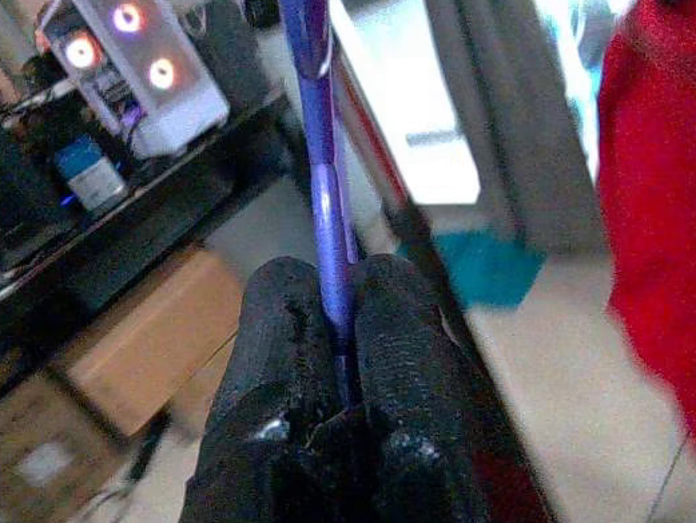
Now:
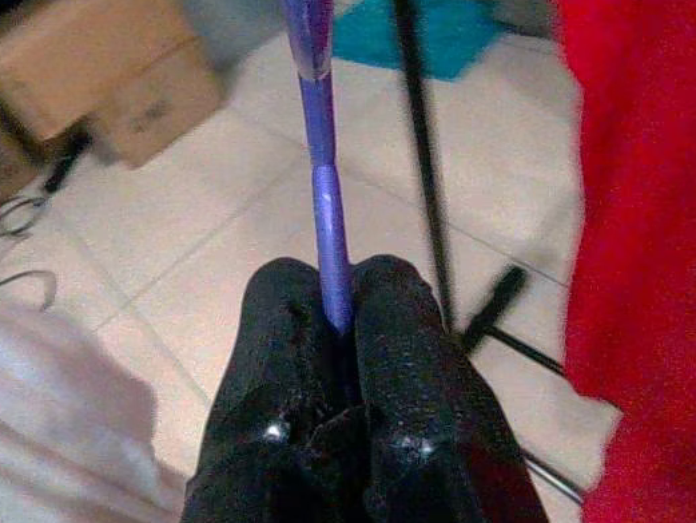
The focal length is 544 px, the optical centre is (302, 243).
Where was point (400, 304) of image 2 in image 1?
on the gripper
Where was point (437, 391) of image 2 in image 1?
on the gripper
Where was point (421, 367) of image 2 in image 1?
on the gripper
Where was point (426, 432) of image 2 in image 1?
on the gripper
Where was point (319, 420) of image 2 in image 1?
on the gripper
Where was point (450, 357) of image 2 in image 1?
on the gripper
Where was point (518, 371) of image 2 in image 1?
out of view
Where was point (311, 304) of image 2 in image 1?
on the gripper
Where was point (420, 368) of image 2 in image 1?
on the gripper
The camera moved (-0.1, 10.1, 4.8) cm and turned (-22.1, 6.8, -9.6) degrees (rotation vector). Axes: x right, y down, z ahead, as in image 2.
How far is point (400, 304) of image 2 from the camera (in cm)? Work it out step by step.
Match in image 1: it moves with the camera, so can't triangulate
Estimated depth ≈ 7.4 cm
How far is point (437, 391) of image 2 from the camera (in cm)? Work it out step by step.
Match in image 1: it moves with the camera, so can't triangulate
Estimated depth ≈ 6.1 cm
